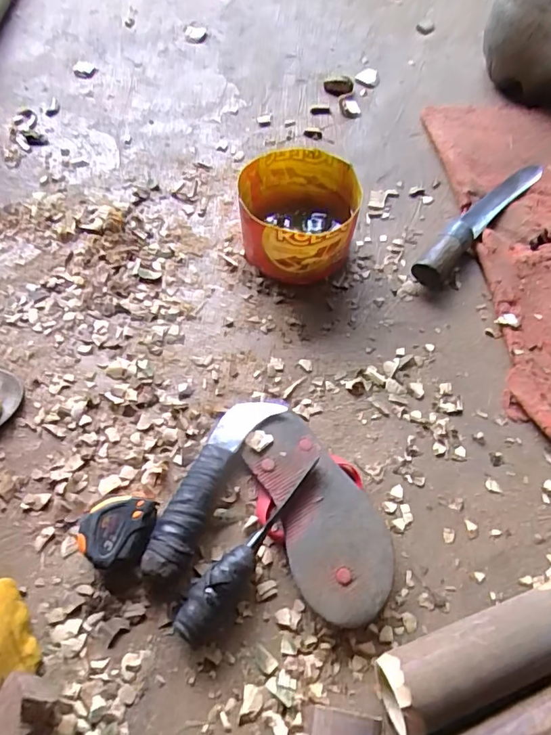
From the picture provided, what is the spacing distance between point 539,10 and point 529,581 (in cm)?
71.0

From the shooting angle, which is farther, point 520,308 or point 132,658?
point 520,308

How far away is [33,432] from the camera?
56.2cm

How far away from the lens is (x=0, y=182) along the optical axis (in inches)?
30.66

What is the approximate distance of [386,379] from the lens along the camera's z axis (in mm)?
600

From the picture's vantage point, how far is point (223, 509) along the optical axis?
522 mm

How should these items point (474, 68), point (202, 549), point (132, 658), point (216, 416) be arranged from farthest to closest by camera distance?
point (474, 68), point (216, 416), point (202, 549), point (132, 658)

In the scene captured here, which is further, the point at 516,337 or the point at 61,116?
the point at 61,116

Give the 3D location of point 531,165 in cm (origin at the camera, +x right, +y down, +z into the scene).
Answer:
(36.2, -28.7, 73.0)

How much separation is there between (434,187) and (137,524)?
1.967 feet

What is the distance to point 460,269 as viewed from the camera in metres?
0.670

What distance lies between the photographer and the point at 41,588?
1.591 feet

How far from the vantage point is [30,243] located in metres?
0.715

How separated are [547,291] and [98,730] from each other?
2.174ft

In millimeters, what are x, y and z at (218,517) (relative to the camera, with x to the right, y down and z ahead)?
(-58, 151, 517)

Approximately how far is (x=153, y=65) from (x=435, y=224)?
0.663 meters

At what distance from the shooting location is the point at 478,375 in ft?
1.951

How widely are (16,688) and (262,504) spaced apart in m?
0.255

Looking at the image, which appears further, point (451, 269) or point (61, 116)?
point (61, 116)

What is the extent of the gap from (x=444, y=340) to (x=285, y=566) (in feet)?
1.062

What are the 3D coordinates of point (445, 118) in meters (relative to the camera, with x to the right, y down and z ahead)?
(0.253, -0.372, 0.769)

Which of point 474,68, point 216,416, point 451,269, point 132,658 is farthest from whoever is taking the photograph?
point 474,68

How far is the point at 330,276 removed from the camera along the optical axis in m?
0.669
